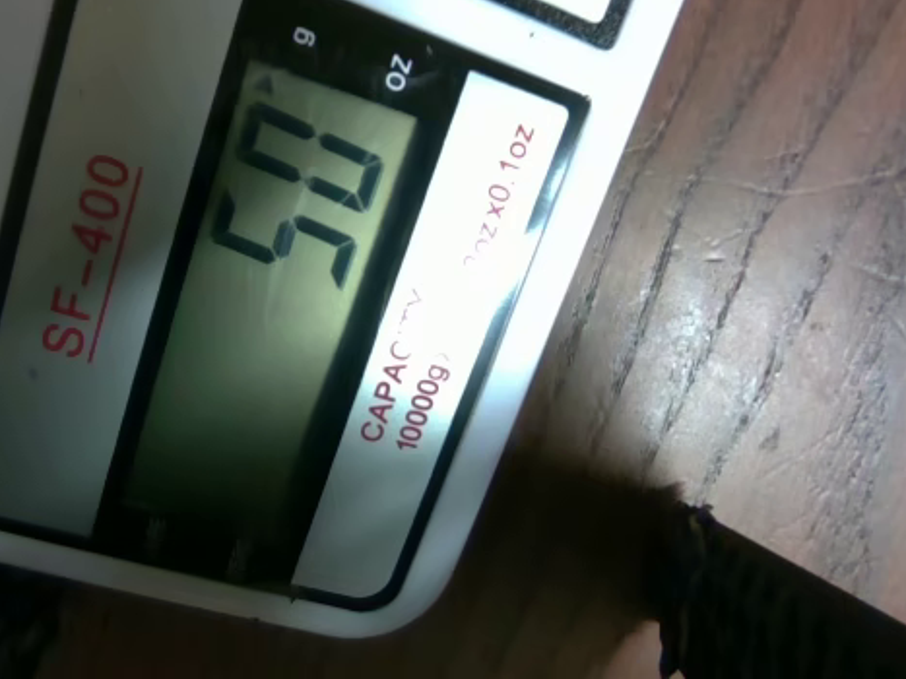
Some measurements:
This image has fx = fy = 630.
<question>In the wrist camera, up or down from the end effector centerline, how far is the scale at (169, 222)? Answer in a sentence.</question>
<answer>The TCP, moving up or down in the tool frame to center on the scale at (169, 222), needs to go 2.1 inches up.</answer>
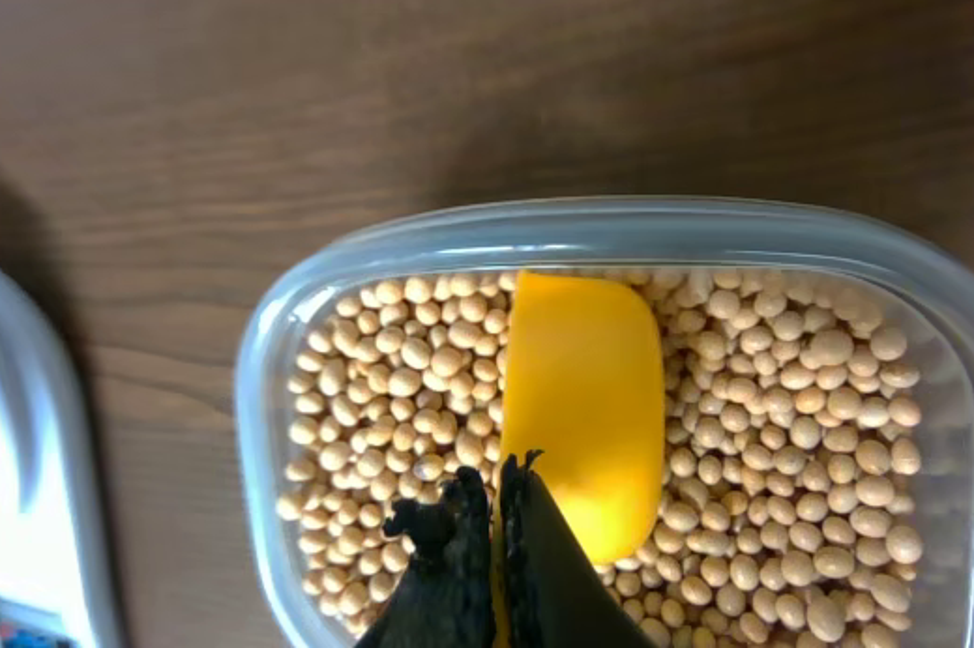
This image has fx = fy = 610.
<question>In the wrist camera, up or down from the end effector centerline, how far is the scale at (4, 585)? Answer in a sentence.</question>
<answer>The TCP, moving up or down in the tool frame to center on the scale at (4, 585), needs to go 6.5 inches down.</answer>
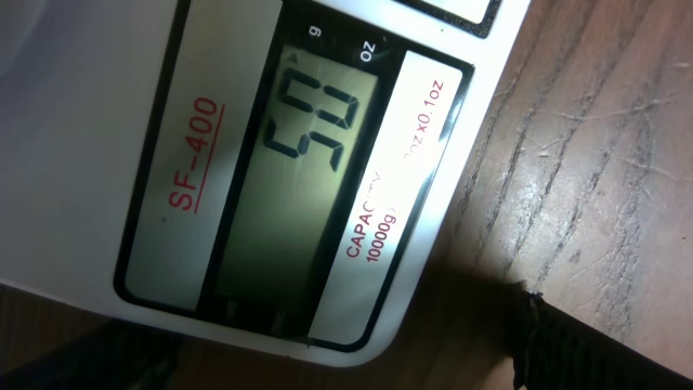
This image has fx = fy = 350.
<question>In the wrist camera, up or down from the end effector centerline, how far is the display at (321, 91)? Answer in a sentence.</question>
<answer>The TCP, moving up or down in the tool frame to center on the display at (321, 91), needs to go 2.4 inches up.</answer>
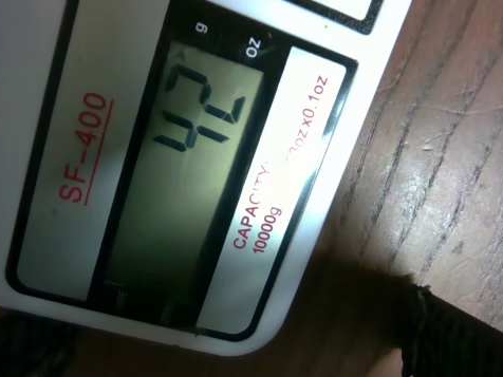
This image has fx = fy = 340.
<question>In the wrist camera, up or down from the end effector centerline, how far is the scale at (129, 130)? Answer in a sentence.</question>
<answer>The TCP, moving up or down in the tool frame to center on the scale at (129, 130), needs to go 2.1 inches up.</answer>
